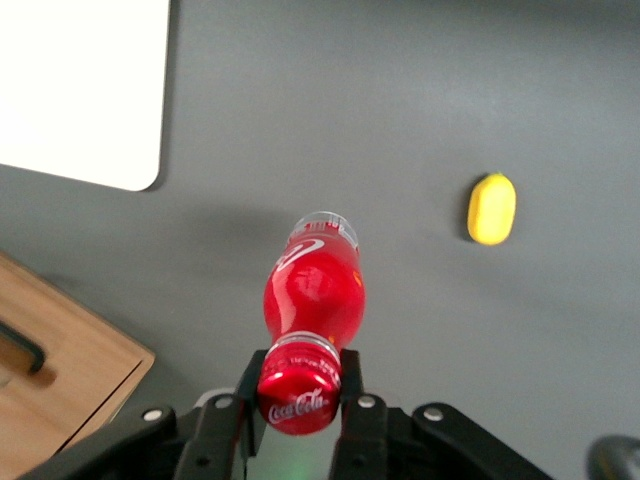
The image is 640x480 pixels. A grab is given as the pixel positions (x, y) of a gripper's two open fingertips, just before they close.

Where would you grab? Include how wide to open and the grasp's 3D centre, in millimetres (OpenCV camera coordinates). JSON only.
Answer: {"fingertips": [[452, 214], [520, 207]], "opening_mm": 83, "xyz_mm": [200, -36, 474]}

